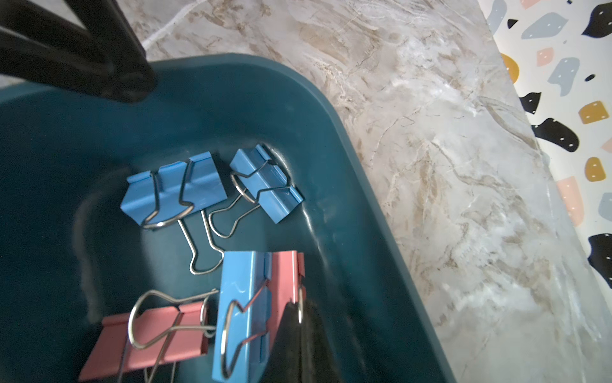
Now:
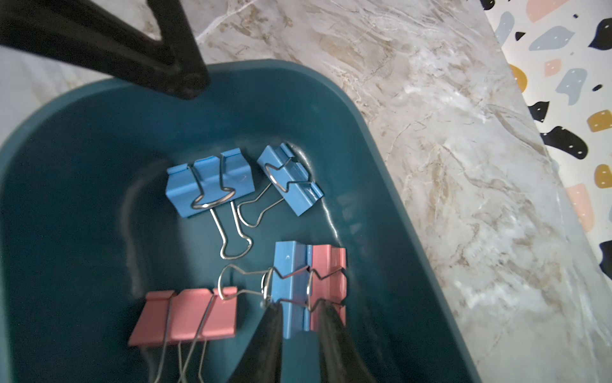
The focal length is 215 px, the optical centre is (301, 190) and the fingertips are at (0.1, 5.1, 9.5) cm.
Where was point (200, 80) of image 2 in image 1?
[143, 80]
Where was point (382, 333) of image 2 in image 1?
[364, 343]
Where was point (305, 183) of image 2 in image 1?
[282, 188]
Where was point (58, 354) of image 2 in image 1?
out of view
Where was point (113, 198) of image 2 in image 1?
[63, 214]
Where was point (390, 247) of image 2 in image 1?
[371, 258]
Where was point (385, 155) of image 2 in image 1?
[371, 154]
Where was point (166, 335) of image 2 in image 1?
[122, 365]
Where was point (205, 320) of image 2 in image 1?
[168, 343]
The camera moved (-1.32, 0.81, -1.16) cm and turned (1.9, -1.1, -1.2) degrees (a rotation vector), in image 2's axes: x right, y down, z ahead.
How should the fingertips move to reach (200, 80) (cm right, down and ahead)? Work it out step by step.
Match in image 1: (143, 80)
Lens distortion: small
With the camera's turn undone = (143, 80) rotated by (-1.9, 1.1, 1.2) degrees = (154, 87)
Shift in x = 154 - 200 = -46 px
Pixels from centre = 154 - 301 = -147 px
Depth = (focal length × move right - pixels from centre × move ahead) / shift = (215 × (-1.32) - (-147) × (-1.16)) / (-46) = (-283.8 - 170.52) / (-46) = -454.32 / (-46) = 9.9 cm
Right of the camera ≈ -4.7 cm
Down from the camera ≈ -4.7 cm
Offset = (right, down, depth) - fingertips = (-4.7, -4.7, 9.9) - (0.1, 5.1, 9.5) = (-4.8, -9.8, 0.4) cm
Would the fingertips close on that exact spot? no
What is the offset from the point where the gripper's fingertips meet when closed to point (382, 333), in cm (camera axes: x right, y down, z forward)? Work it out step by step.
Match in image 1: (364, 343)
Lens distortion: small
With the camera's turn undone = (364, 343) rotated by (-1.9, 1.1, 1.2) degrees = (367, 356)
Shift in y = 356 - 333 = 23 px
Pixels from centre = 356 - 190 = 166 px
Depth = (focal length × move down - pixels from centre × move ahead) / shift = (215 × 0.81 - 166 × (-1.16)) / 23 = (174.15 - (-192.56)) / 23 = 366.71 / 23 = 15.9 cm
Right of the camera ≈ 6.1 cm
Down from the camera ≈ 9.9 cm
Offset = (right, down, depth) - fingertips = (6.1, 9.9, 15.9) - (0.1, 5.1, 9.5) = (6.0, 4.8, 6.4) cm
Would the fingertips close on that exact spot? no
